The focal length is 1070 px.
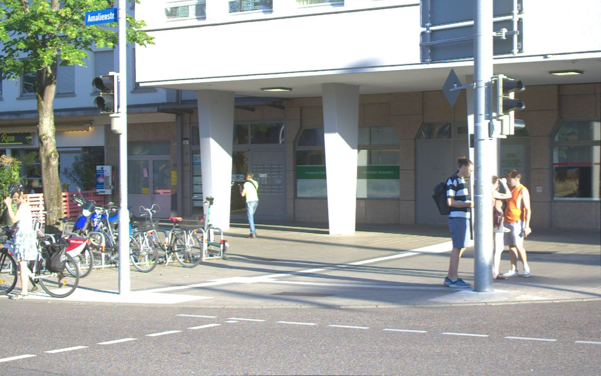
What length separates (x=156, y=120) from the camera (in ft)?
124

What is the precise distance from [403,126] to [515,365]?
23.2 m

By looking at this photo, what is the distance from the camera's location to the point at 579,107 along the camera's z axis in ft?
96.3

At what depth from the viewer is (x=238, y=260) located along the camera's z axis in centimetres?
2226

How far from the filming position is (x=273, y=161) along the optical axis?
35.2 metres

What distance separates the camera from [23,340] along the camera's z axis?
35.4ft

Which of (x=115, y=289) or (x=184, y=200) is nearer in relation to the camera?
(x=115, y=289)

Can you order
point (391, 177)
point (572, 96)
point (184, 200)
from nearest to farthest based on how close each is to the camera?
point (572, 96), point (391, 177), point (184, 200)

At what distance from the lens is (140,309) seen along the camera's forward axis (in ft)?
45.4

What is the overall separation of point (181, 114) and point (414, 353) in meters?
27.8

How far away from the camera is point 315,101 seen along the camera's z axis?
1337 inches

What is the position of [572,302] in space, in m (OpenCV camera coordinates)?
(3.78, 1.62, 14.82)

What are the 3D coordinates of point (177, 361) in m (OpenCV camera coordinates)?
(-1.07, 1.55, 9.41)

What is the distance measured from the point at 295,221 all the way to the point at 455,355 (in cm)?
2392

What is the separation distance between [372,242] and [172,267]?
6.83 m

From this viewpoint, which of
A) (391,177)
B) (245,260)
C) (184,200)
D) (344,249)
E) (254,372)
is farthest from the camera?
(184,200)

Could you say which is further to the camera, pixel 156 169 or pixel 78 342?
pixel 156 169

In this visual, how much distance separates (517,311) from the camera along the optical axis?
1369 centimetres

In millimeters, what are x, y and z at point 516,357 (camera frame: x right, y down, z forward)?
(1995, 1572, 9803)

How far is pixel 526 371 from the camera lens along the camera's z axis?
29.3 feet

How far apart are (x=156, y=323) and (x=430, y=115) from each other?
20.3m

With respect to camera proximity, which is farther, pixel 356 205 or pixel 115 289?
pixel 356 205

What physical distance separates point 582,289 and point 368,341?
6270mm
